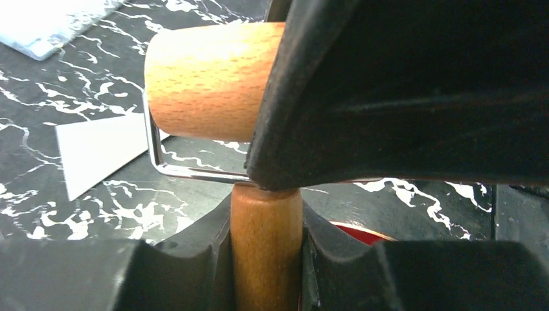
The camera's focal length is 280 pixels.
In camera coordinates, the spot at pixel x=182, y=43 has a depth of 61 mm.
distance from the spot at pixel x=355, y=216 to the spot at pixel x=191, y=121 is roughly 210 mm
The estimated depth of the spot at pixel x=452, y=145 from the camera is 53 mm.
The distance between the lens and the spot at pixel x=355, y=216 is 243 mm.
The camera is separated from the spot at pixel x=190, y=144 by 266 mm.
distance from the spot at pixel x=135, y=171 to the spot at pixel x=452, y=145 is roughly 249 mm
From the look of it, the spot at pixel x=191, y=121 is 64 mm from the camera.
The spot at pixel x=135, y=171 is at a depth of 248 mm.
